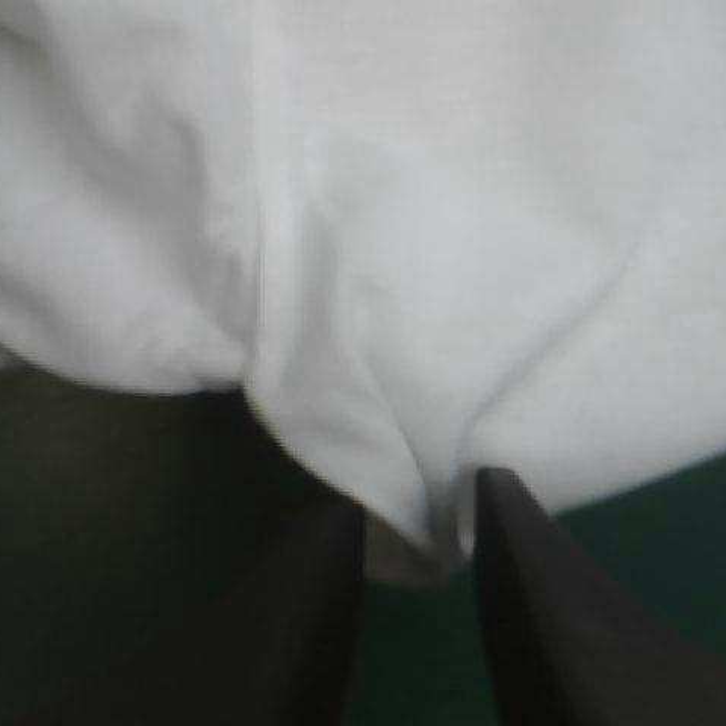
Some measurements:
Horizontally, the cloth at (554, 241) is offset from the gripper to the right.
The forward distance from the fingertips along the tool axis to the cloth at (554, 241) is 36 millimeters.
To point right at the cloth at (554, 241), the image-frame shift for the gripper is up.
